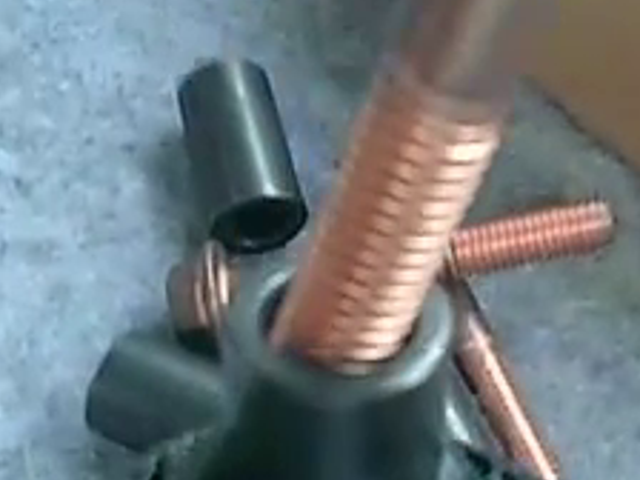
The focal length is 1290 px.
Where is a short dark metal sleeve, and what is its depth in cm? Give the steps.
Pixel: (241, 167)
Edge pixels: (189, 170), (285, 143)
Apparent span = √((285 − 189)² + (170 − 143)²) = 100 px
Actual span ≈ 1.8 cm
Distance from the camera = focal length × actual span / apparent span = 1290 × 1.8 / 100 = 23.2 cm
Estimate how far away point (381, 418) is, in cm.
9.6
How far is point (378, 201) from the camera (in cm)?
8.6
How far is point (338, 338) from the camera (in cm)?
9.4
